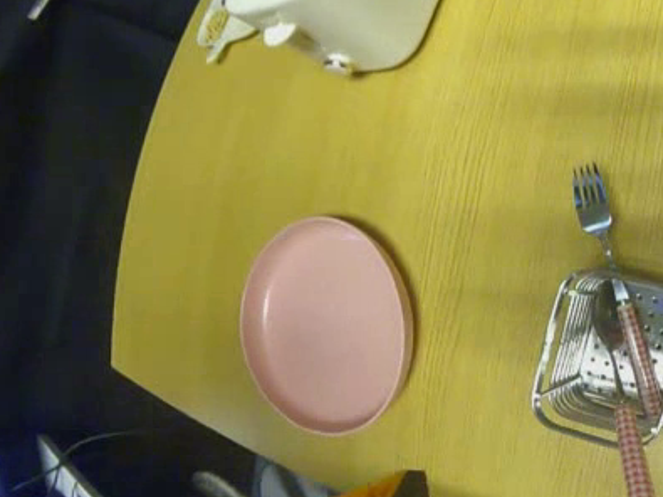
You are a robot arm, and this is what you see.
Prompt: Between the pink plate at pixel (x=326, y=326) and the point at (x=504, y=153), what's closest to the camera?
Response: point at (x=504, y=153)

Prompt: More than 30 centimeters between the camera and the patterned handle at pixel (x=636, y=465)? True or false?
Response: false

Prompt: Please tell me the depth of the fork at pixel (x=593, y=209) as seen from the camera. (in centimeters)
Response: 34.5

